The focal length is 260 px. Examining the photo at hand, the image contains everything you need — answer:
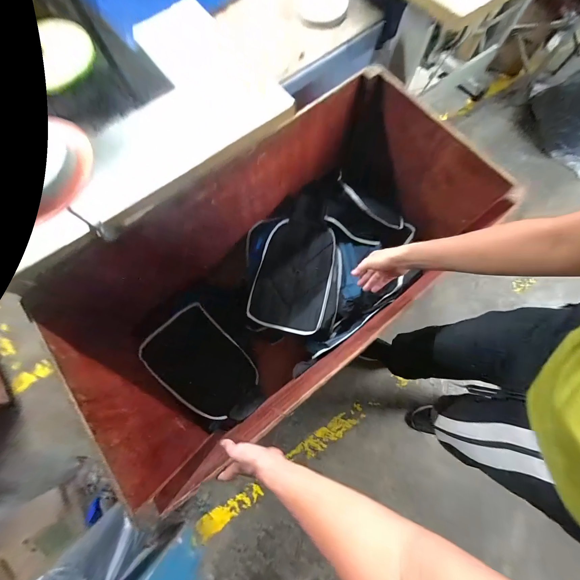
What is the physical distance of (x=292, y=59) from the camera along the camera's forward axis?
1143 millimetres

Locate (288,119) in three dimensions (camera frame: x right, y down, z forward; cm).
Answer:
(-0.5, -48.1, 72.8)

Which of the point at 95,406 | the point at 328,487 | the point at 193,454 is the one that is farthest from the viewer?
the point at 193,454

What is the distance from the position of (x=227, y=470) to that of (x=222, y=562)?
0.843 metres

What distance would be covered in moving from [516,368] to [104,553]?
4.050ft

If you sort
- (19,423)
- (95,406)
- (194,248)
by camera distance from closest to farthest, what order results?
(95,406)
(194,248)
(19,423)

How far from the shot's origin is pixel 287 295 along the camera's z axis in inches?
40.41

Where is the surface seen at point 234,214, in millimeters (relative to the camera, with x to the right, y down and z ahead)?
(-205, -282, 960)

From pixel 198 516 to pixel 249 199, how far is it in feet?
4.149

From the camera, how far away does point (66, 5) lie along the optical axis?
4.432 ft

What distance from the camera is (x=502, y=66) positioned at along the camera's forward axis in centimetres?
171.7

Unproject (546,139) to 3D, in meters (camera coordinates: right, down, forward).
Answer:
(1.391, -0.815, 1.401)

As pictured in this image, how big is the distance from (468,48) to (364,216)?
50.31 inches

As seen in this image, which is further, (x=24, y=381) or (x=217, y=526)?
(x=24, y=381)

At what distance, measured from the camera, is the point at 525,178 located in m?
1.539

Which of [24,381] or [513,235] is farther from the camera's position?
[24,381]

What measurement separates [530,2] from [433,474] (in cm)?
219.7

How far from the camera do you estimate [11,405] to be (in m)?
1.198

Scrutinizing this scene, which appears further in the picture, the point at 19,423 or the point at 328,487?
the point at 19,423

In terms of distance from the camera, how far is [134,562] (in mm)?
843

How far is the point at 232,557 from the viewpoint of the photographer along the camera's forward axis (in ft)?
3.343

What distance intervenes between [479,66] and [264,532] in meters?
2.530

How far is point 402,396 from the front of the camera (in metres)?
1.197
